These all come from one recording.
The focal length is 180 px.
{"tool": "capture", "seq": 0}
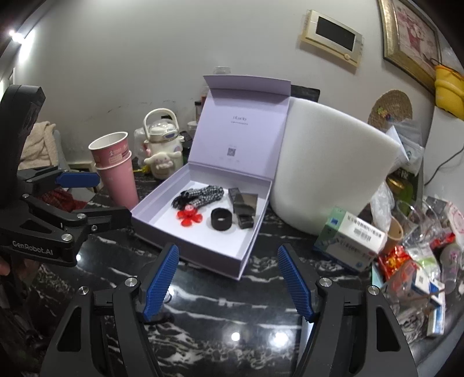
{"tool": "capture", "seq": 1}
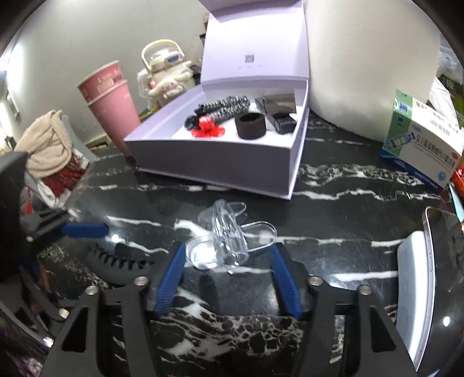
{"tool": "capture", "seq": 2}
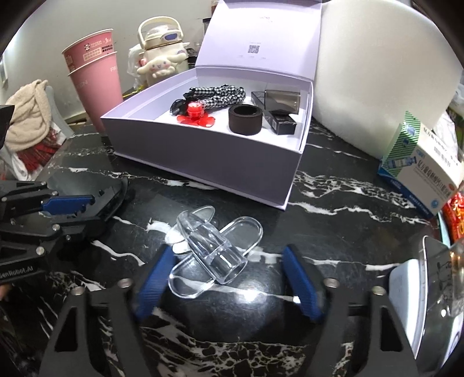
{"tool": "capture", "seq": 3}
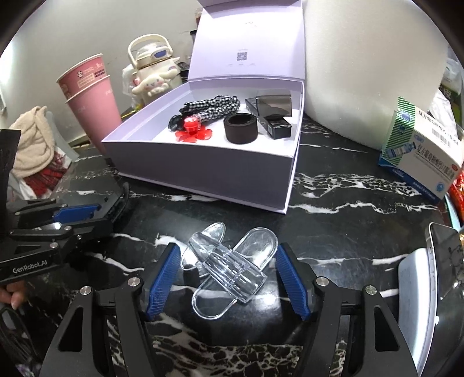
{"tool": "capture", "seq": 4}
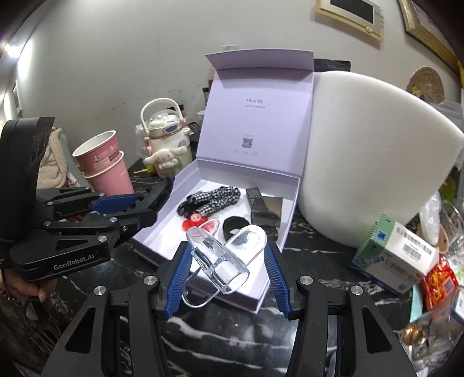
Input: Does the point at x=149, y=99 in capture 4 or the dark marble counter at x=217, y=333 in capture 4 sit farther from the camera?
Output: The point at x=149, y=99 in capture 4
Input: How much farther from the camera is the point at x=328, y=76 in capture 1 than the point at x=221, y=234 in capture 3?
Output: 5.1 cm
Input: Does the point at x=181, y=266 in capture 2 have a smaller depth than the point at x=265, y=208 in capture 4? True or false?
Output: True
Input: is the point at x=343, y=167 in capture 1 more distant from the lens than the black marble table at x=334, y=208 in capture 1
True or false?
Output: True
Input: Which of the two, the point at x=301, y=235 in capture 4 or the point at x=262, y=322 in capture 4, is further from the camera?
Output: The point at x=301, y=235 in capture 4
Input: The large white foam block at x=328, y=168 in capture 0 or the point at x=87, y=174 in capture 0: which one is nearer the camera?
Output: The point at x=87, y=174 in capture 0
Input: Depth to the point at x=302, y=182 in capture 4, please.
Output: About 29.5 cm
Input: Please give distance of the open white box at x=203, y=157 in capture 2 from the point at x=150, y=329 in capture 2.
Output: About 13.6 cm
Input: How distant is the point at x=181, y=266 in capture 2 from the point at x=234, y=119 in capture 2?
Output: About 16.6 cm
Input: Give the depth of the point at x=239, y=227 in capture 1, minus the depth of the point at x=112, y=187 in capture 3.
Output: -5.2 cm
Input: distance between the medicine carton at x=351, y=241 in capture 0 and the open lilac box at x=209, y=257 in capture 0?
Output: About 23.8 cm
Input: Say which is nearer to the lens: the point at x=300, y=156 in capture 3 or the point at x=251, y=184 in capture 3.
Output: The point at x=251, y=184 in capture 3
